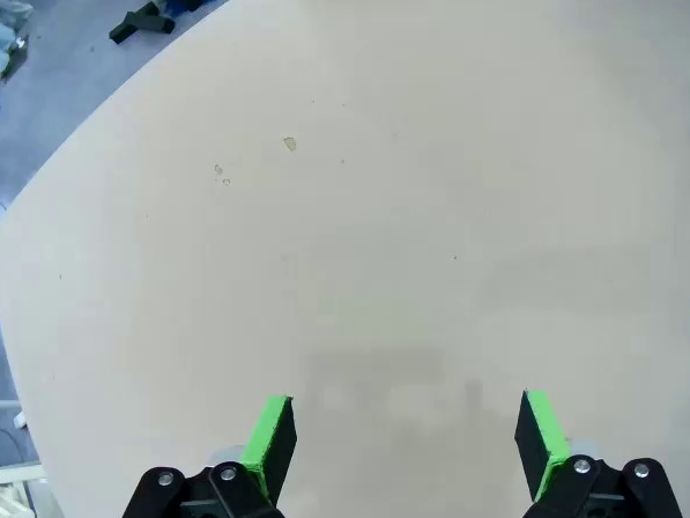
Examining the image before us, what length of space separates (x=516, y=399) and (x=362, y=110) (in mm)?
212

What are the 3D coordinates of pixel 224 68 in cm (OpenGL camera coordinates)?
(-10.1, 16.1, -31.9)

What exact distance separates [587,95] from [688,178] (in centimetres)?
9.2

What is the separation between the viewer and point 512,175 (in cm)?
24.5

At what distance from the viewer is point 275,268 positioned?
0.893 feet

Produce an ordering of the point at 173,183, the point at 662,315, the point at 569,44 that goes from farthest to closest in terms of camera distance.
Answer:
the point at 173,183, the point at 569,44, the point at 662,315

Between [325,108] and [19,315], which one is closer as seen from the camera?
[325,108]

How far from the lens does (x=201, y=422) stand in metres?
0.265

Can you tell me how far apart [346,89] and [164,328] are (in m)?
0.219

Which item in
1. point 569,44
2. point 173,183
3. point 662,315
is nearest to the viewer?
point 662,315

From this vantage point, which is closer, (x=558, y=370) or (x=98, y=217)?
(x=558, y=370)

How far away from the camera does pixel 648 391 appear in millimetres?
198

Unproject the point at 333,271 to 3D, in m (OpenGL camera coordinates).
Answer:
(-0.007, -0.008, -0.262)

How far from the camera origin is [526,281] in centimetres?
23.1

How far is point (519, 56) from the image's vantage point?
25.7cm

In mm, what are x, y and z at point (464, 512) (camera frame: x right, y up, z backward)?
(73, -152, -213)

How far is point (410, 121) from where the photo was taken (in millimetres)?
268

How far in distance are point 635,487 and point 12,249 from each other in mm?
528

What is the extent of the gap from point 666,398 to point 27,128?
2.666 m

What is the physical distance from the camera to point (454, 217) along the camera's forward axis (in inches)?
9.80

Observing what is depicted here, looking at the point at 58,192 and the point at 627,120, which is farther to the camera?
the point at 58,192

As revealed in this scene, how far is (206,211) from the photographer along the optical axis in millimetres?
295

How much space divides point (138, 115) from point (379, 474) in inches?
13.96
